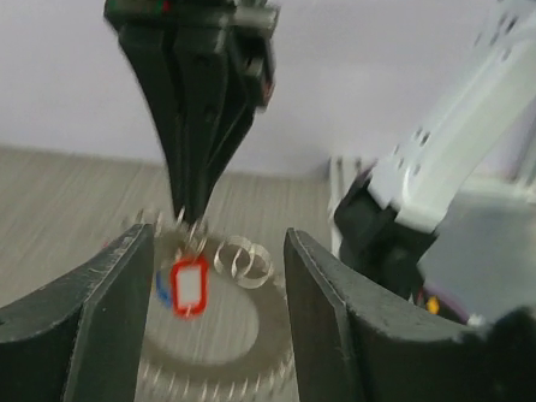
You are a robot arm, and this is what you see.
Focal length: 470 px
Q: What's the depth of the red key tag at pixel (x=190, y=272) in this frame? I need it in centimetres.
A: 28.7cm
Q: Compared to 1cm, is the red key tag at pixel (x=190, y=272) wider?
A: yep
